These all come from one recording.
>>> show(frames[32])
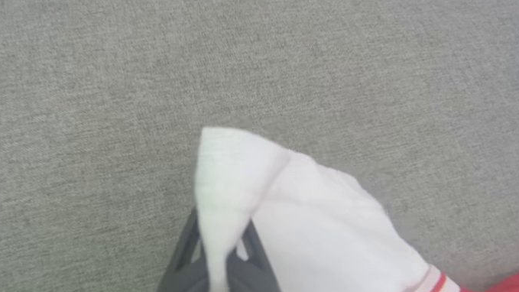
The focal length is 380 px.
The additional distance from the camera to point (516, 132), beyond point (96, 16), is 35 millimeters.
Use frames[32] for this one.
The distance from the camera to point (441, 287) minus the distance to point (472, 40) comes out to -78 millimeters.
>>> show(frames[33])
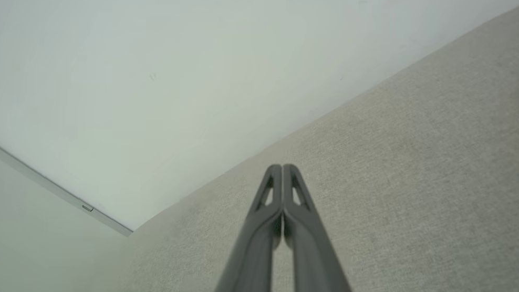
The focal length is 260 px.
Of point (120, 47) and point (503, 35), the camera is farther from point (120, 47).
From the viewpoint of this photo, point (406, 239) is 198 millimeters away.
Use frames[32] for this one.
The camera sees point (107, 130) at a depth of 166 millimeters.
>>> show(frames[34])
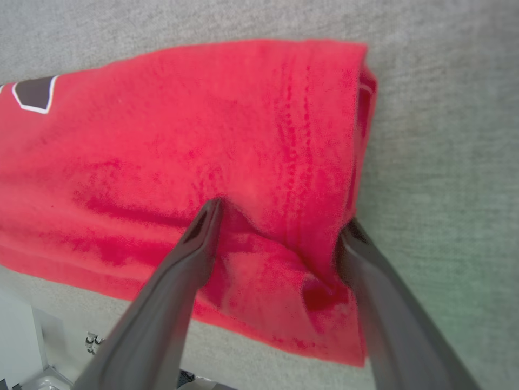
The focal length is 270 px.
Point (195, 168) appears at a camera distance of 114 millimeters.
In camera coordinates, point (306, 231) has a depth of 94 millimeters.
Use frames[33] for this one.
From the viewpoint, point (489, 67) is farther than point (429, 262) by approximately 98 millimeters.
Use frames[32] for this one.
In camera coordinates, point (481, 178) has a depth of 206 millimeters.
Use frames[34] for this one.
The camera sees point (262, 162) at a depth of 97 millimeters.
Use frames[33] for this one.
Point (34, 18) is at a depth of 657 millimeters.
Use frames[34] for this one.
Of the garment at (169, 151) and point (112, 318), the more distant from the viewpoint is point (112, 318).
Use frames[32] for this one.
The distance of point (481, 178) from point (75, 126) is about 207 millimeters.
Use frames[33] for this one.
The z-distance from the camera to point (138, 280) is 464 millimeters.
